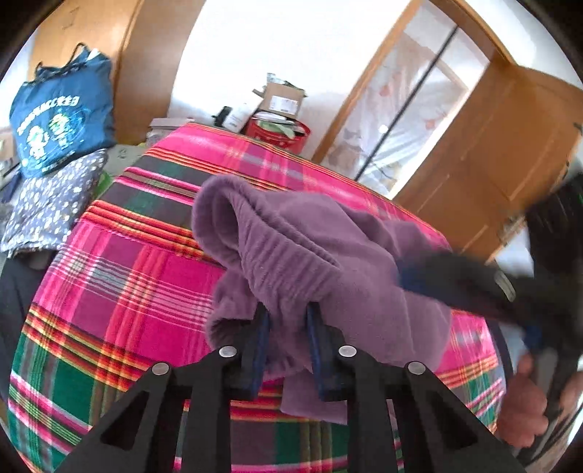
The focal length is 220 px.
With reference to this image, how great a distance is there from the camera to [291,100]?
37.30 inches

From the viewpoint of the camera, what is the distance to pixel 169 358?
0.13 m

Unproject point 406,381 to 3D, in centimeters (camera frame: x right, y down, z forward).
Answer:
(4.0, 4.6, 6.0)

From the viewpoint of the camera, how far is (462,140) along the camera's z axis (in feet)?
3.52

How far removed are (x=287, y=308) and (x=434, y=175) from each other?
1706 millimetres

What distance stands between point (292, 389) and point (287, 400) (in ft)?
0.03

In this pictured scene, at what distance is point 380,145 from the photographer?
1475mm

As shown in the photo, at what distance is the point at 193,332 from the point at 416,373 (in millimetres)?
151

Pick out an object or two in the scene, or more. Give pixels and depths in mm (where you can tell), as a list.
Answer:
- purple garment (313, 254): 110 mm
- red basket (276, 134): 931 mm
- floral-print cloth (50, 203)
- blue tote bag (58, 120)
- cardboard box (282, 98): 932 mm

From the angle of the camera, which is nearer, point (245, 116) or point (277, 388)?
point (277, 388)

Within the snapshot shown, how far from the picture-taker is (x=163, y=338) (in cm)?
13.9

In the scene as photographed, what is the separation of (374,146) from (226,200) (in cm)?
169.7

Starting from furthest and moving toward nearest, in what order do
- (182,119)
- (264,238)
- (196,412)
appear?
(182,119)
(264,238)
(196,412)

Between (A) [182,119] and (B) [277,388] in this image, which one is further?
(A) [182,119]

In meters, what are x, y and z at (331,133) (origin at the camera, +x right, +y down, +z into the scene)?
(0.240, -0.686, 1.190)

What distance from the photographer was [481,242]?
0.82 m

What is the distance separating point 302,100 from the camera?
1.05 m

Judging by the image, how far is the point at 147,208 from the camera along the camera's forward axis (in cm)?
20.3
